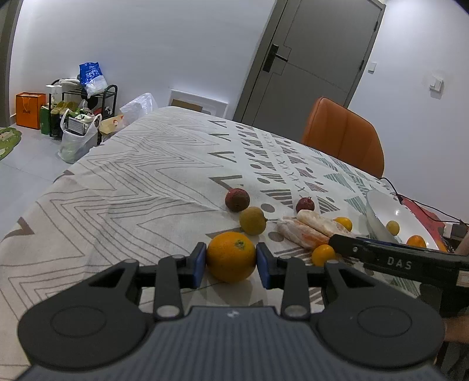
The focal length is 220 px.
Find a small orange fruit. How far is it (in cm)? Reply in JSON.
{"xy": [230, 259], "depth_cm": 13.3}
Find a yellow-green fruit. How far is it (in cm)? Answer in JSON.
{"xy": [253, 221], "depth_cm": 20.9}
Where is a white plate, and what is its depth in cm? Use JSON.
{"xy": [383, 209], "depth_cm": 35.4}
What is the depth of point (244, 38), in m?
1.340
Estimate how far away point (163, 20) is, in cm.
120.7
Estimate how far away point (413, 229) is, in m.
0.333
